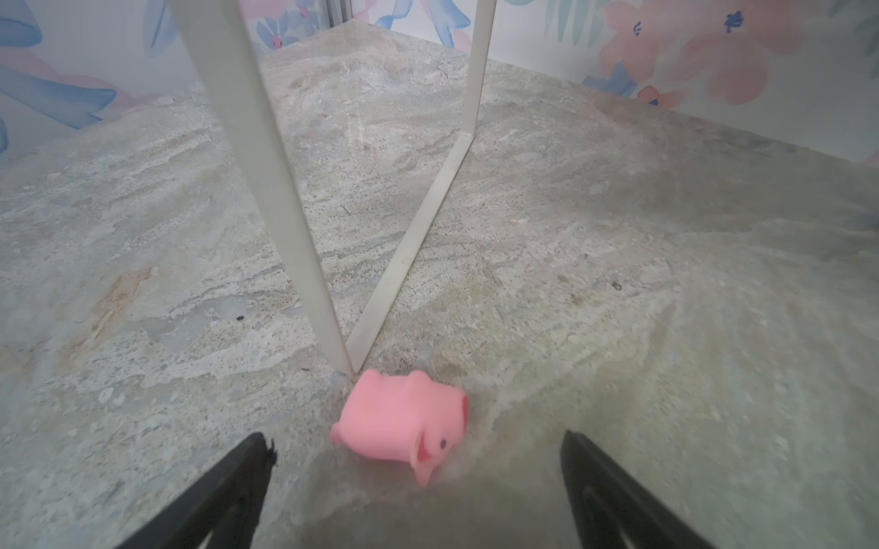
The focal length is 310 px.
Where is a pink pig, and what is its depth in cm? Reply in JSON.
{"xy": [404, 414], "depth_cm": 10.5}
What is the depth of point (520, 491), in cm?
11.6
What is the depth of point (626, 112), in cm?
28.0
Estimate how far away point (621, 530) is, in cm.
7.0
